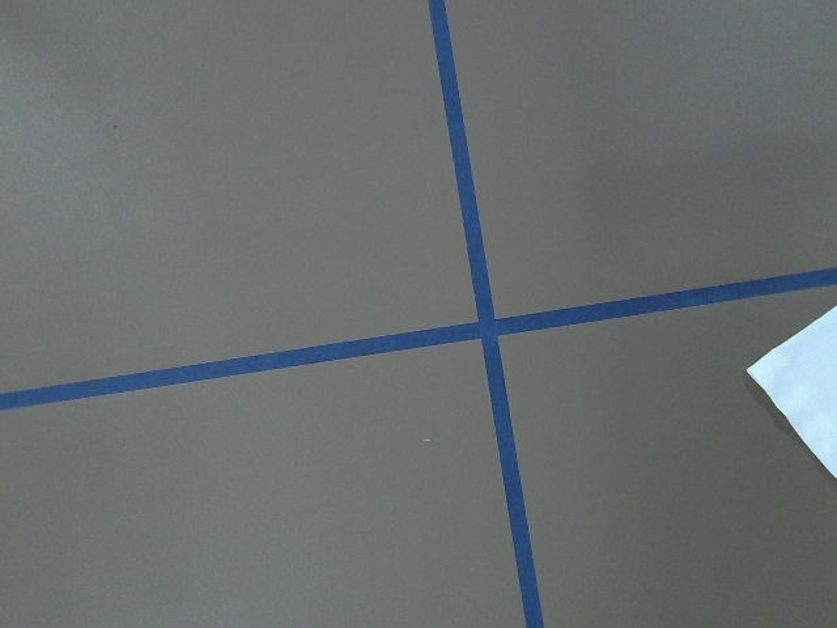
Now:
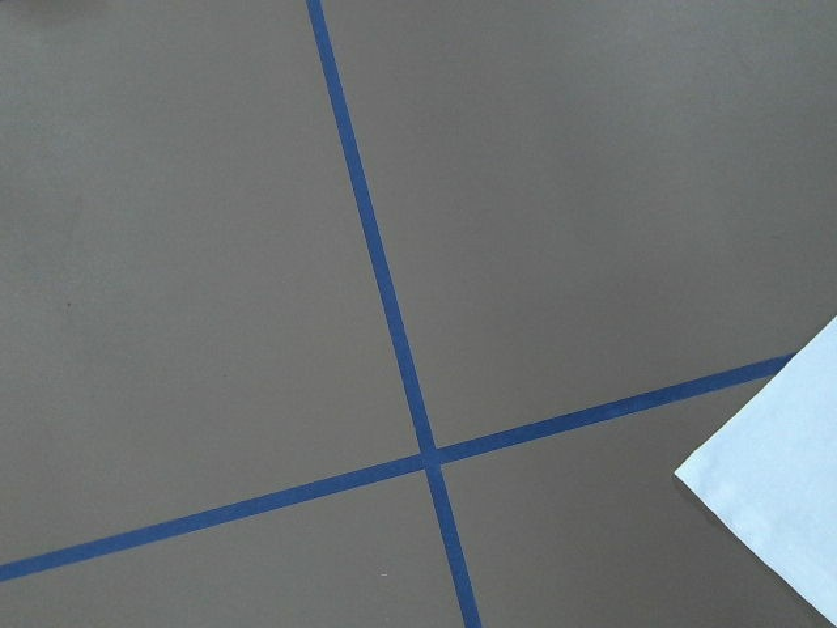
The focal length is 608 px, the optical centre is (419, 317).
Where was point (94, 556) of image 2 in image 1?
[129, 391]
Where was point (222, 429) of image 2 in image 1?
[271, 275]
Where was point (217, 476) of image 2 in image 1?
[262, 323]
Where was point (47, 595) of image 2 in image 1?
[78, 426]
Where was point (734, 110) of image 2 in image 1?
out of view
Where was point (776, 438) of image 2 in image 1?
out of view
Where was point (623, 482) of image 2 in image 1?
[690, 373]
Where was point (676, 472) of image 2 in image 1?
[749, 370]
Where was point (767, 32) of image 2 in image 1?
out of view
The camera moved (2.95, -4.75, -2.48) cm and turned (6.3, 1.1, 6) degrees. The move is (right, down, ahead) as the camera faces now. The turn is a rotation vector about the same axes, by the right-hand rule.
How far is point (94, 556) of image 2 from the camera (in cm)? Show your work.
Same point in image 1: (129, 391)
Lens distortion: small
Corrected for the turn = (129, 391) rotated by (-6.3, -1.1, -6) degrees = (121, 493)
Parallax in y = 493 - 556 = -63 px
Pixels from centre = 493 - 317 = 176 px
Depth = (focal length · move down - pixels from centre · move ahead) / parallax = (608 · (-4.75) - 176 · (-2.48)) / (-63) = (-2888 - (-436.48)) / (-63) = -2451.52 / (-63) = 38.9 cm
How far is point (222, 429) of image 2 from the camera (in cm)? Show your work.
Same point in image 1: (271, 275)
Lens distortion: small
Corrected for the turn = (271, 275) rotated by (-6.3, -1.1, -6) degrees = (259, 358)
Parallax in y = 358 - 429 = -71 px
Pixels from centre = 358 - 317 = 41 px
Depth = (focal length · move down - pixels from centre · move ahead) / parallax = (608 · (-4.75) - 41 · (-2.48)) / (-71) = (-2888 - (-101.68)) / (-71) = -2786.32 / (-71) = 39.2 cm
